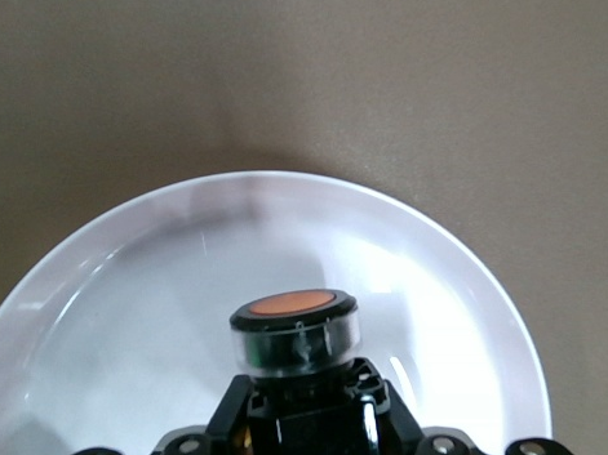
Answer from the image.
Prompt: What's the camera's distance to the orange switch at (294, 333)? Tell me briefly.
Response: Estimated at 13 cm.

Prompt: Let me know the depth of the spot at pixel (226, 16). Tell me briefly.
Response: Depth: 16 cm.

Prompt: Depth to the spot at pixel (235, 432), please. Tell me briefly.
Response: 13 cm, roughly.

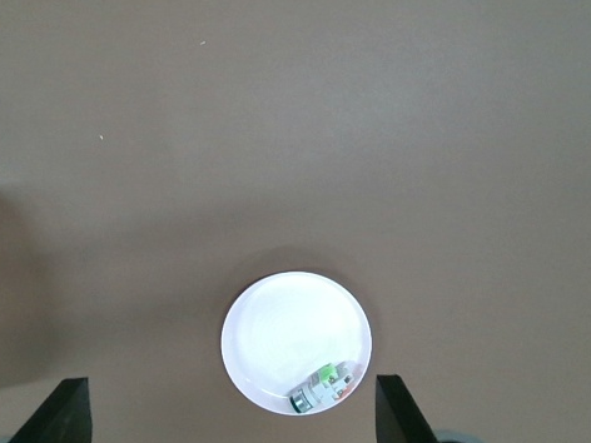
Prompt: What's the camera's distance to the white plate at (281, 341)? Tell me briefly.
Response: Estimated at 61 cm.

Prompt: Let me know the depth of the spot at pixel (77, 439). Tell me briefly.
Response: Depth: 14 cm.

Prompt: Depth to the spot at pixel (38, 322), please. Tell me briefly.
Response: 60 cm, roughly.

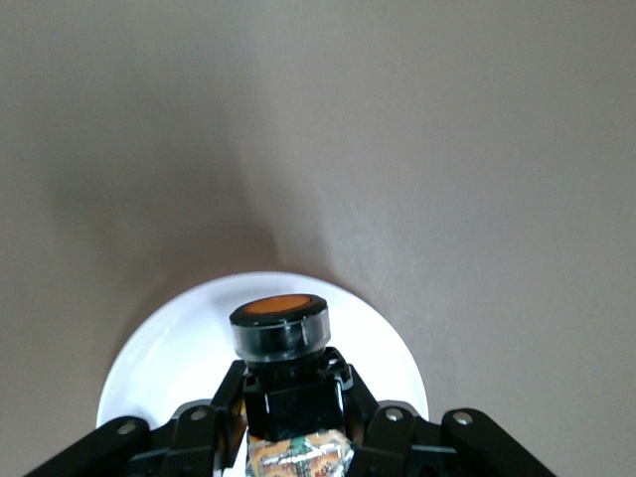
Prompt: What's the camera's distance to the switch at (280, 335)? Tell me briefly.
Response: Estimated at 13 cm.

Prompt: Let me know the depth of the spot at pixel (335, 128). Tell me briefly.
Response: Depth: 22 cm.

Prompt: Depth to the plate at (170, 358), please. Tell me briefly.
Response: 22 cm, roughly.

